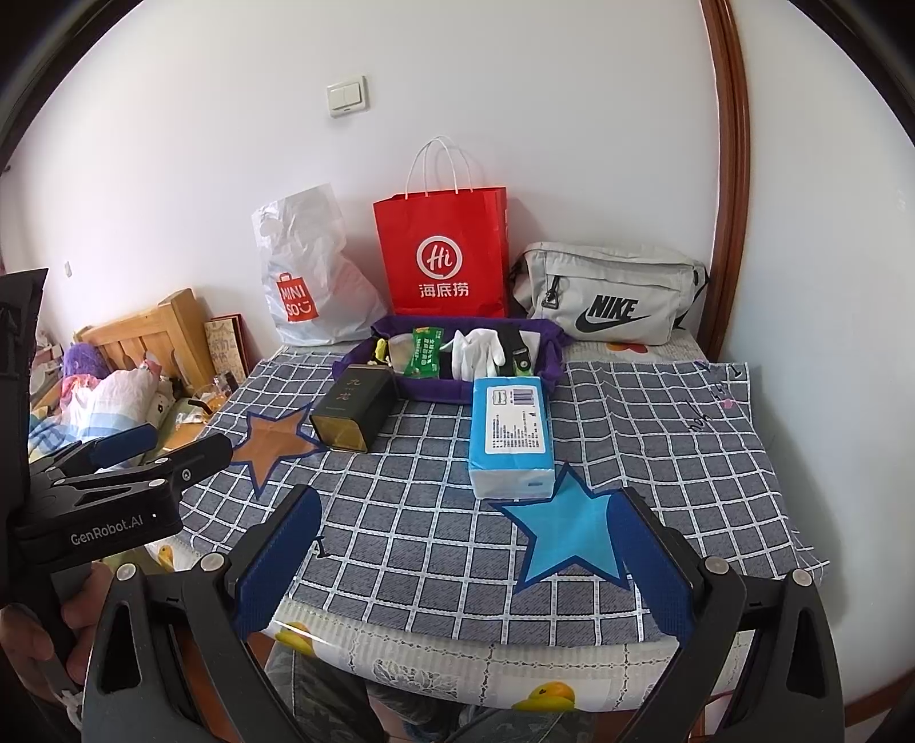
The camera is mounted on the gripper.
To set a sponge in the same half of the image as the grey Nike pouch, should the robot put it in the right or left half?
right

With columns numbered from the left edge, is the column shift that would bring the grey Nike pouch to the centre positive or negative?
negative

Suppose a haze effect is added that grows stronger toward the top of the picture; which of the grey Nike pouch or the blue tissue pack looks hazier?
the grey Nike pouch

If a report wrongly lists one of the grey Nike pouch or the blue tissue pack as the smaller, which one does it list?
the grey Nike pouch

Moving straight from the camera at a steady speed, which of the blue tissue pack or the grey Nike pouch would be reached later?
the grey Nike pouch

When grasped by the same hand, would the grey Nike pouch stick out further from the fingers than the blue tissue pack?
yes

